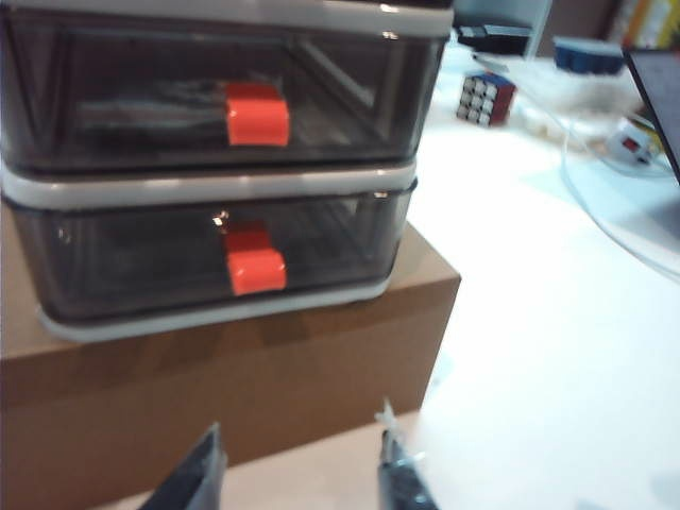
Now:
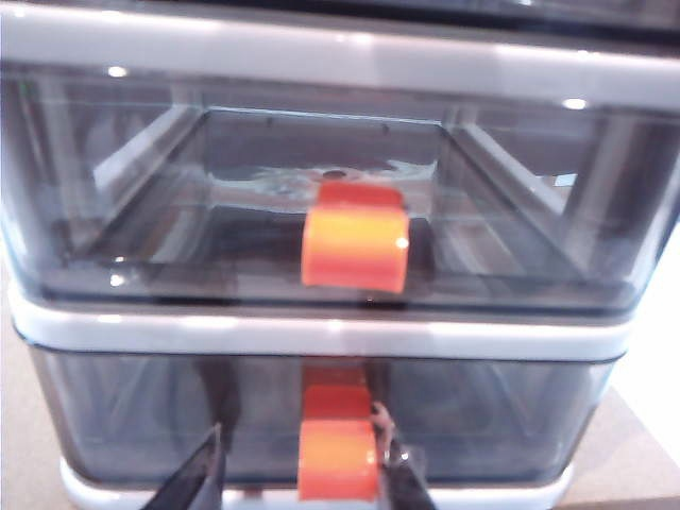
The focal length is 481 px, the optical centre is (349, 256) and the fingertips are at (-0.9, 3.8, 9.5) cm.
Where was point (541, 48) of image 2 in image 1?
[349, 2]
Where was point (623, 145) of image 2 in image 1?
[399, 60]
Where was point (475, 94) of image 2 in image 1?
[314, 28]
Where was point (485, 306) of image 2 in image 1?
[334, 160]
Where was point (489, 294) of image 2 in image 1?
[334, 152]
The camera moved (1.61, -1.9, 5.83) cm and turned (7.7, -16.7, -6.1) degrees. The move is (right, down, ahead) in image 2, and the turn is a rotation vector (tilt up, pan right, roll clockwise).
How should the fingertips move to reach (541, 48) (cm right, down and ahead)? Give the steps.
Match in image 1: (349, 2)
Lens distortion: small, but the shift is too small to rely on once the turn is undone
Depth by eye ≈ 7.7 cm
Right of the camera = (x − centre x) × depth / focal length = (541 − 349) × 7.7 / 481 = 3.1 cm
Down from the camera = (y − centre y) × depth / focal length = (48 − 256) × 7.7 / 481 = -3.3 cm
Offset = (right, down, depth) − fingertips = (3.1, -3.3, 7.7) − (-0.9, 3.8, 9.5) = (4.0, -7.1, -1.8) cm
Would closing now pinch that exact spot? no
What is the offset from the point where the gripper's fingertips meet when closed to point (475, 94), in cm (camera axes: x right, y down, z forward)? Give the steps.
Match in image 1: (314, 28)
Lens distortion: small
With the camera's turn undone = (314, 28) rotated by (-7.7, 16.7, 6.1) degrees = (475, 103)
Shift in y = 103 − 94 = 9 px, too small to triangulate
Depth by eye ≈ 7.9 cm
Right of the camera = (x − centre x) × depth / focal length = (475 − 349) × 7.9 / 481 = 2.1 cm
Down from the camera = (y − centre y) × depth / focal length = (94 − 256) × 7.9 / 481 = -2.7 cm
Offset = (right, down, depth) − fingertips = (2.1, -2.7, 7.9) − (-0.9, 3.8, 9.5) = (3.0, -6.5, -1.6) cm
Would closing now pinch that exact spot? no
